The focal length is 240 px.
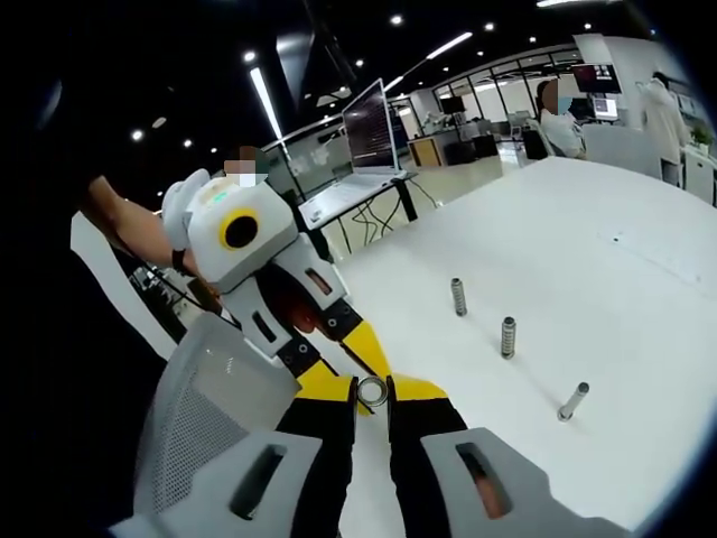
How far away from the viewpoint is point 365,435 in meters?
0.217

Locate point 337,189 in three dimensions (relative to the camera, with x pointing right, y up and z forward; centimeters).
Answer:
(-9.3, 25.8, 69.2)

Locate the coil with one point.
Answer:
(372, 392)

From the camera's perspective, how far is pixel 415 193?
3.531m

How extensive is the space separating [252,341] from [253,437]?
0.099 meters

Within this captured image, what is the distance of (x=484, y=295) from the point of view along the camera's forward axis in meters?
0.320

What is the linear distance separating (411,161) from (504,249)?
581.0 centimetres

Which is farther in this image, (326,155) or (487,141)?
(326,155)

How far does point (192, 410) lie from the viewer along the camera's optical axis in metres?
0.179

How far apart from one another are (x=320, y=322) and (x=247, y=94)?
15.124 ft

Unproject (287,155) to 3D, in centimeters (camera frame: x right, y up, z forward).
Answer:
(-198.5, 292.8, 508.6)

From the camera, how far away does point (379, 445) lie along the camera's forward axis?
0.201 metres

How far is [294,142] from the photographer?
5.093 metres

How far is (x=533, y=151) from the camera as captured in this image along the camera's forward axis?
3.120m

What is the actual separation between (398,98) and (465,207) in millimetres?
6160

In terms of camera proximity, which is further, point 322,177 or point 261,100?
point 322,177

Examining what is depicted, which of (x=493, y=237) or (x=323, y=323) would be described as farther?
(x=493, y=237)

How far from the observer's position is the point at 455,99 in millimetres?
3723
